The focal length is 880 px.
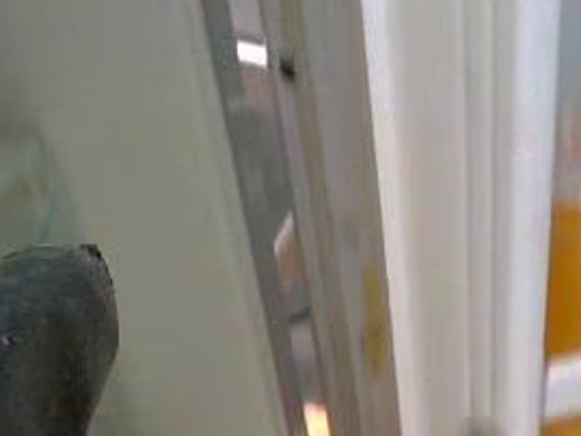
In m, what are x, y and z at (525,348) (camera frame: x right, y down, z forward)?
(0.076, 0.042, 0.281)

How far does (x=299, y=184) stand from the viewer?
1.120ft

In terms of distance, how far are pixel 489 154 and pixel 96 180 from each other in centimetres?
17.9

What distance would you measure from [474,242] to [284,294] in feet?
0.392

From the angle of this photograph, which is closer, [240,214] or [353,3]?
[353,3]

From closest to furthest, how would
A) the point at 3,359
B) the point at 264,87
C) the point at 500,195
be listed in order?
the point at 3,359 → the point at 500,195 → the point at 264,87

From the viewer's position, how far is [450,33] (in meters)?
0.249

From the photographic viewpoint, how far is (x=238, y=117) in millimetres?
333

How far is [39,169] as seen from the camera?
36.9 centimetres

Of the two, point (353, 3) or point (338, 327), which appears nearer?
point (353, 3)

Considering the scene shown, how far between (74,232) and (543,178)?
218 mm

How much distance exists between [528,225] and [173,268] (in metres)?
0.181

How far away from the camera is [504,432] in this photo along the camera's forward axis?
1.018 feet

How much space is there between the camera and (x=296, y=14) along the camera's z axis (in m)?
0.297

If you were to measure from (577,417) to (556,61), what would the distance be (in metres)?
0.157

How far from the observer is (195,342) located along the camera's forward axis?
0.410 metres

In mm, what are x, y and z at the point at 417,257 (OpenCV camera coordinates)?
(48, 15, 334)

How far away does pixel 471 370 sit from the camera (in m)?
0.319

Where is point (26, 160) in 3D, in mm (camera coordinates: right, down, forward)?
(-107, -23, 363)

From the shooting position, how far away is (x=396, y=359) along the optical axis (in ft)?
1.249

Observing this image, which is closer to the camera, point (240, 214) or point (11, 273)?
point (11, 273)

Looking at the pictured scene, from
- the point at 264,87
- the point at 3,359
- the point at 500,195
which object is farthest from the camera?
the point at 264,87

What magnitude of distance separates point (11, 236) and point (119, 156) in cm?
5.5
